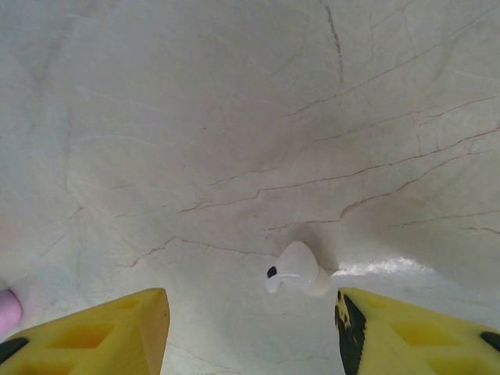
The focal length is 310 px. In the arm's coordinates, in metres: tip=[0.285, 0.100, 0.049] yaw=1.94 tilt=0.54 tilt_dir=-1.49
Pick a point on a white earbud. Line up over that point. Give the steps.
White earbud: pixel (297, 272)
Spot straight below the gripper: (287, 261)
Gap right in the image: about 0.004 m
Gap up in the image: about -0.003 m
Image right, in the arm's axes = (cos(yaw), sin(yaw)) = (cos(1.94), sin(1.94)) = (-0.361, 0.933)
Image up, in the arm's axes = (-sin(yaw), cos(yaw)) = (-0.933, -0.361)
Move = gap right * image right + gap up * image up = 0.004 * (-0.361, 0.933) + (-0.003) * (-0.933, -0.361) = (0.001, 0.005) m
Target = tip + move = (0.285, 0.100) + (0.001, 0.005) = (0.286, 0.105) m
Distance to move = sqrt(0.001^2 + 0.005^2) = 0.005 m
Lined up before moving (within 0.02 m)? 0.005 < 0.02, so yes
